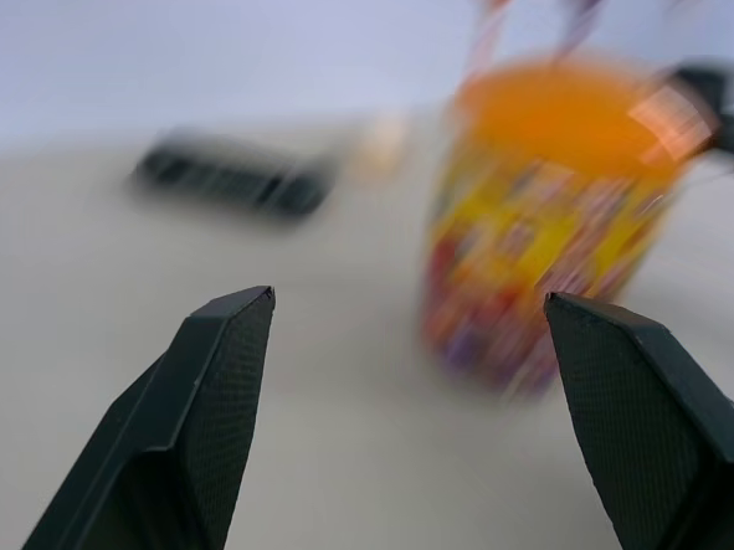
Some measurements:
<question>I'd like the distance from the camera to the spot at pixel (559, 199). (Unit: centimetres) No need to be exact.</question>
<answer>about 24 cm</answer>
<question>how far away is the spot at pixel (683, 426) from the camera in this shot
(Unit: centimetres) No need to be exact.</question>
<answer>about 6 cm</answer>
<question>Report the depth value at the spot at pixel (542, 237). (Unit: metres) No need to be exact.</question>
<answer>about 0.26 m</answer>
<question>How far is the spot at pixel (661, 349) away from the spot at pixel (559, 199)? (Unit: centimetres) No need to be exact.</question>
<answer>about 18 cm</answer>
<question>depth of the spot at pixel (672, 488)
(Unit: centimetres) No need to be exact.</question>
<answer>about 6 cm</answer>
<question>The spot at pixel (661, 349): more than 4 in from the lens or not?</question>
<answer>nope</answer>
